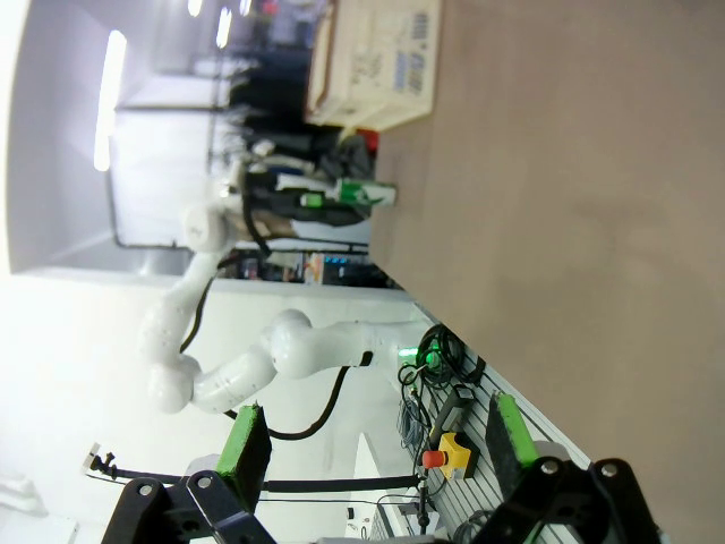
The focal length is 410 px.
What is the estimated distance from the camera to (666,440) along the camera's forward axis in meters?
0.237

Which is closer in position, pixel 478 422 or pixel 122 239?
pixel 478 422

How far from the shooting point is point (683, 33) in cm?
21.1

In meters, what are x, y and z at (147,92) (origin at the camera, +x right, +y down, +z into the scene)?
(-1.128, -0.999, 1.847)

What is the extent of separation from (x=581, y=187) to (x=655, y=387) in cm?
19.7

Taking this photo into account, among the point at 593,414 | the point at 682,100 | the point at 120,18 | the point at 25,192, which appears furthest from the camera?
the point at 120,18

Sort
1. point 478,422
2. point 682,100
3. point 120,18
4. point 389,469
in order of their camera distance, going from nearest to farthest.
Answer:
point 682,100, point 478,422, point 389,469, point 120,18

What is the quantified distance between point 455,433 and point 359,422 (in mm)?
1283

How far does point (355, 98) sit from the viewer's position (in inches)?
27.12

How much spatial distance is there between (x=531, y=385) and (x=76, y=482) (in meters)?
2.465

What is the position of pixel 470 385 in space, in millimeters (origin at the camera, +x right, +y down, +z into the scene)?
(219, 210, 814)

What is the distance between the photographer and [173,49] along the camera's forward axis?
5.968 ft

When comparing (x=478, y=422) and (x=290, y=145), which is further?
(x=290, y=145)

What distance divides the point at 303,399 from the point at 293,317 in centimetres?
107.5

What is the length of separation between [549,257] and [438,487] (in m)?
0.690

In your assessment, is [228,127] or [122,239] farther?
[122,239]

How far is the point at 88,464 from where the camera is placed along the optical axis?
0.545 metres

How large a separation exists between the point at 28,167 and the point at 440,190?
1.971m

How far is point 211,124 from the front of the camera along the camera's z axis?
6.424 ft

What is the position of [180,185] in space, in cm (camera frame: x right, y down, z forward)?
(-94.8, -50.7, 200.8)

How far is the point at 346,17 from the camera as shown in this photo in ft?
2.082

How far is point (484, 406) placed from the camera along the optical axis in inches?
29.99

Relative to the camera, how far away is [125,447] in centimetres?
176.4
